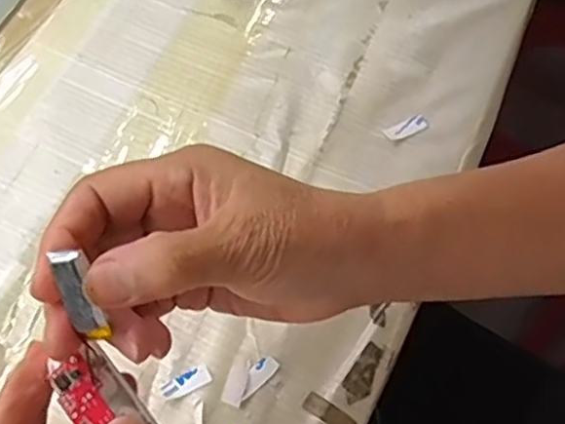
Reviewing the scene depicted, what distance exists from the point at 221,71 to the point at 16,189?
149 mm

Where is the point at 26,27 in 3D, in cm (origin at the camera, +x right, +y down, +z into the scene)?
(-17.4, -12.5, 45.3)

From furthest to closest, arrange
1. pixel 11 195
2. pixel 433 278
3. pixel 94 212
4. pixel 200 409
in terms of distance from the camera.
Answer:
pixel 11 195 > pixel 200 409 > pixel 433 278 > pixel 94 212

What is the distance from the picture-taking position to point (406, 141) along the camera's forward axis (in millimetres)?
415

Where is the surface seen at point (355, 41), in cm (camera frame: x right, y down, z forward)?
(4.9, -11.4, 45.2)

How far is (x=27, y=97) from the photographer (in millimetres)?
431

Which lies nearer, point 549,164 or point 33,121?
point 549,164

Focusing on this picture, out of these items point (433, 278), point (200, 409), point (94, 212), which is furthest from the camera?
point (200, 409)

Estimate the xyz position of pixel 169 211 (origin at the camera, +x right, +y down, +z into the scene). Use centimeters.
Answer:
(-4.4, 0.0, 25.8)

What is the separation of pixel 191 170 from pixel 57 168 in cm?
18.4

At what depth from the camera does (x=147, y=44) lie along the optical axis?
0.450 m

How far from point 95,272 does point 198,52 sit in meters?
0.257

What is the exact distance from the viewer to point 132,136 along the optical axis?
1.375 feet

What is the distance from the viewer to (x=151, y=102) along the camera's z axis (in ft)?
1.412

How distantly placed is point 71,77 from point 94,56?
0.071 ft

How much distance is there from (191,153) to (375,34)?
0.765 ft

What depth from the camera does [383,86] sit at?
43.2cm

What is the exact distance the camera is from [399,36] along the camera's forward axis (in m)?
0.450

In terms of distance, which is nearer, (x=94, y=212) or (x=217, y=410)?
(x=94, y=212)

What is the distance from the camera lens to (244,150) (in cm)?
41.5

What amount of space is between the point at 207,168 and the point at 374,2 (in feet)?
0.854

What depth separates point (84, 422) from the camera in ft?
0.793

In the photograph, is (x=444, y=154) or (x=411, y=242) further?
(x=444, y=154)
